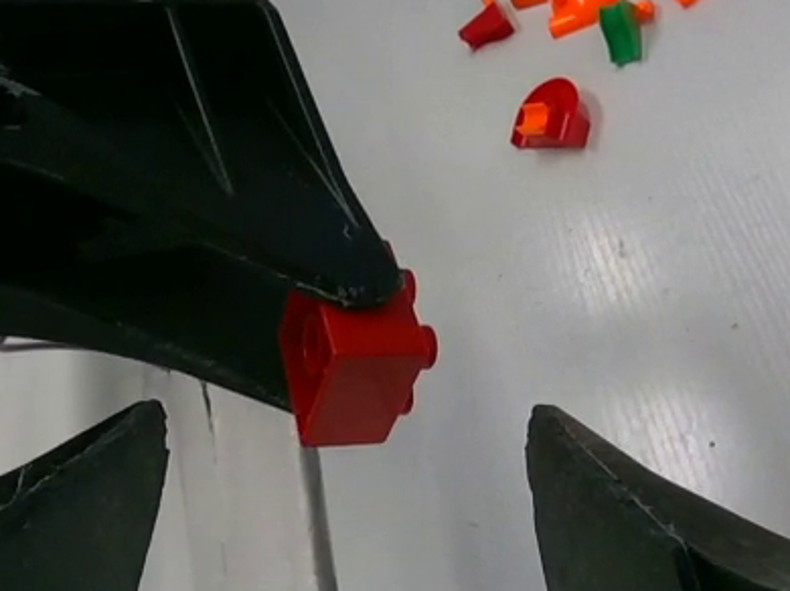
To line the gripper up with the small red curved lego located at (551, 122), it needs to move eleven centimetres right.
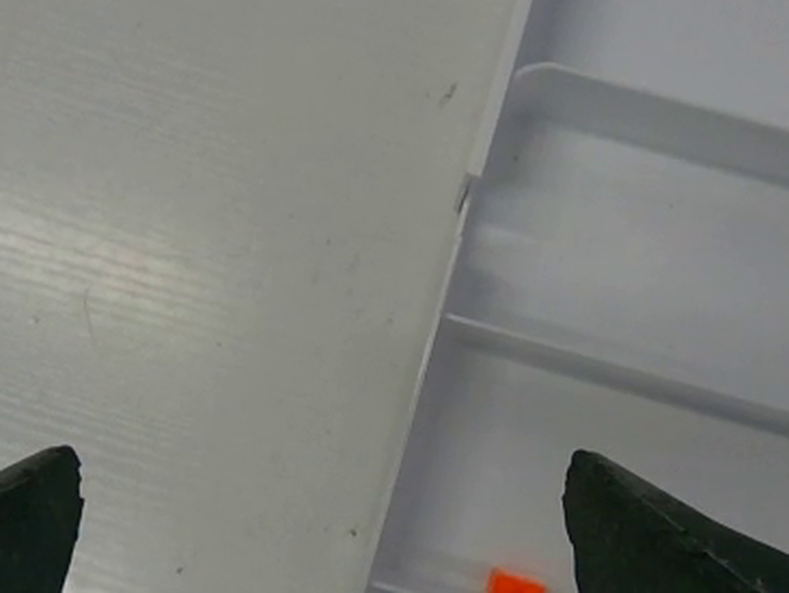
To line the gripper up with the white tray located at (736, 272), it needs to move thirteen centimetres right.
